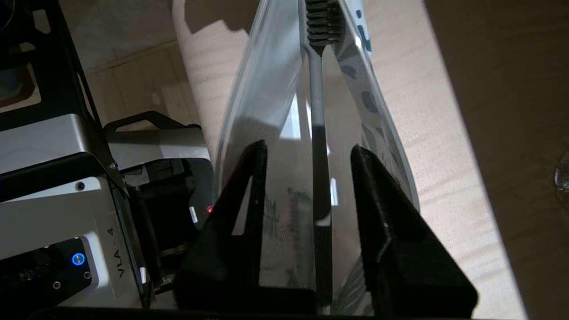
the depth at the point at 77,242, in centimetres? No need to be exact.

38

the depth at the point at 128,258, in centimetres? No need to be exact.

38

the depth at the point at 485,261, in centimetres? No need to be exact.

23

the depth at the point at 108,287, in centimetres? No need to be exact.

32

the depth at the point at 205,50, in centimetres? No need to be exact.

24

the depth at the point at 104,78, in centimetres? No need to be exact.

107

